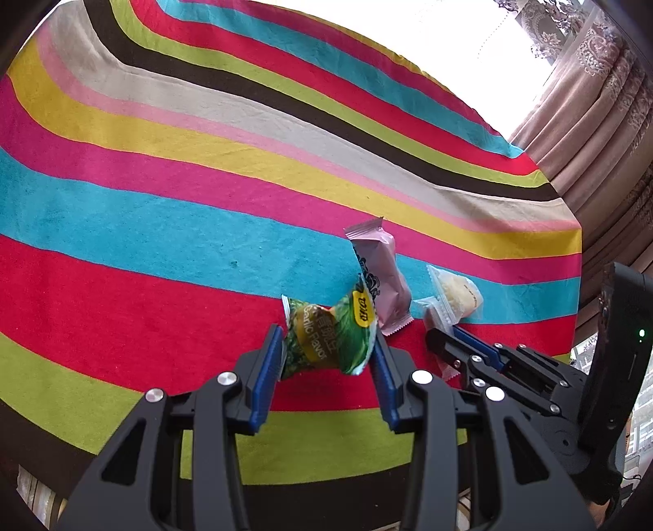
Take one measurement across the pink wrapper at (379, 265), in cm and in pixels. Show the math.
Physical size: about 8.1 cm
Endpoints: (364, 222), (402, 326)
Size in the image = sqrt((402 - 364)^2 + (326 - 222)^2) = 111 px
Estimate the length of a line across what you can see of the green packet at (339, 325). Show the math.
Physical size: about 4.0 cm
Endpoints: (288, 328), (376, 324)
Size in the image = sqrt((376 - 288)^2 + (328 - 324)^2) = 88 px
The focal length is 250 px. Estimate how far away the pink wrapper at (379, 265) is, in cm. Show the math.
Depth = focal length * physical size / size in the image = 250 * 8.1 / 111 = 18.2 cm
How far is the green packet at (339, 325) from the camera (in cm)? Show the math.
Depth = focal length * physical size / size in the image = 250 * 4.0 / 88 = 11.4 cm
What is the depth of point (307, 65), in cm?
30.3
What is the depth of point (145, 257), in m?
0.126
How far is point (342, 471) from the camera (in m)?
0.107
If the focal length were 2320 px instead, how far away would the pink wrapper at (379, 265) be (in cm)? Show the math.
Depth = focal length * physical size / size in the image = 2320 * 8.1 / 111 = 169.3 cm
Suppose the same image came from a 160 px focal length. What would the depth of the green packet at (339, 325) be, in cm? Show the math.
Depth = focal length * physical size / size in the image = 160 * 4.0 / 88 = 7.3 cm
